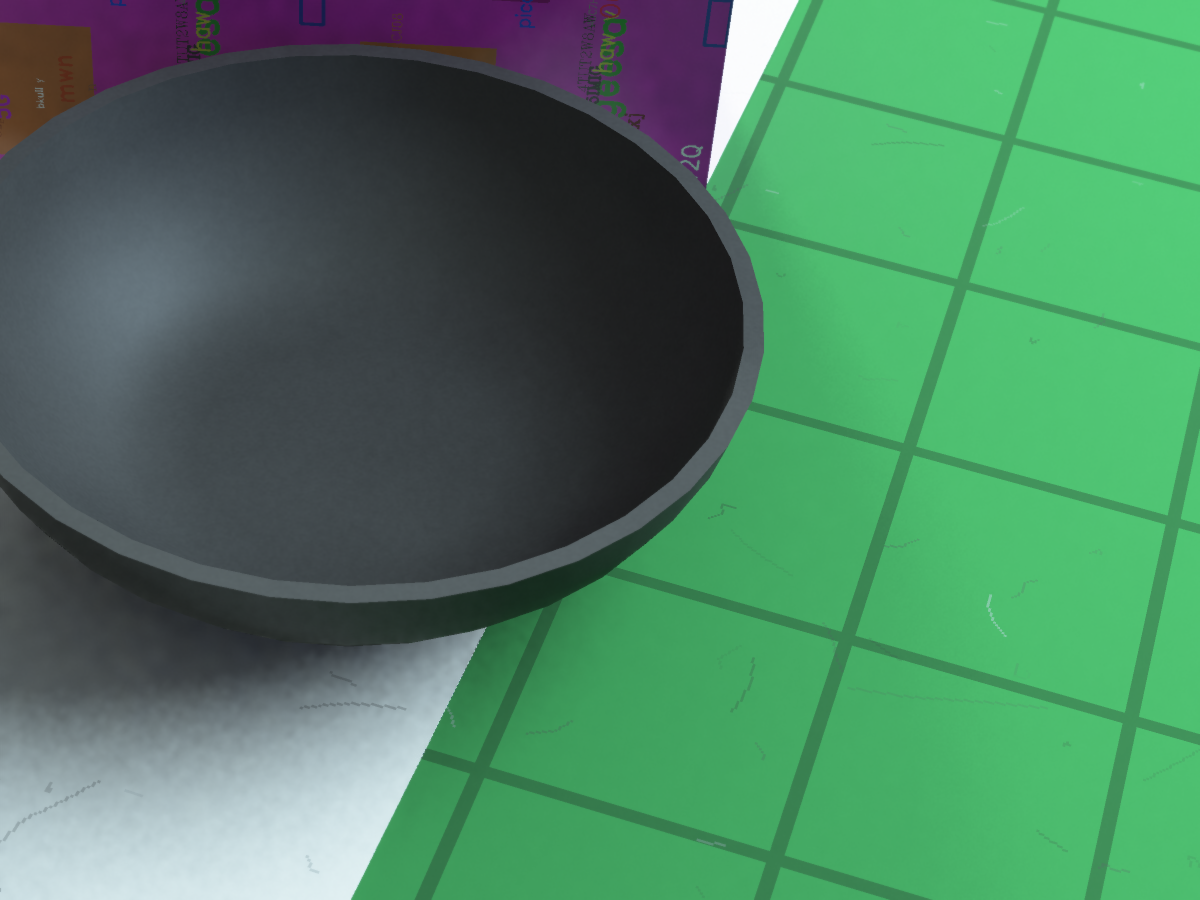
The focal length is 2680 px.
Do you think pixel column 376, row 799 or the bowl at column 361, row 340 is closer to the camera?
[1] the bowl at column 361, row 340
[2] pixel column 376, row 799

[2]

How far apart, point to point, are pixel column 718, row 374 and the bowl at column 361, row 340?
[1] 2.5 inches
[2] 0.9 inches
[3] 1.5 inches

[1]

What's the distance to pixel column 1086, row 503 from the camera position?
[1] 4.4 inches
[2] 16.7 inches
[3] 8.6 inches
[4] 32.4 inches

[2]

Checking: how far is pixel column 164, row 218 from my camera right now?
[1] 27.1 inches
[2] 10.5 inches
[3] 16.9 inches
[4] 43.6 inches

[3]

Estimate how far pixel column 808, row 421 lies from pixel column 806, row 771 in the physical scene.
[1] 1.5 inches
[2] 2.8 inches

[2]

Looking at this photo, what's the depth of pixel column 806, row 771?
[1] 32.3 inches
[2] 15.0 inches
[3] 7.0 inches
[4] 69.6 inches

[2]

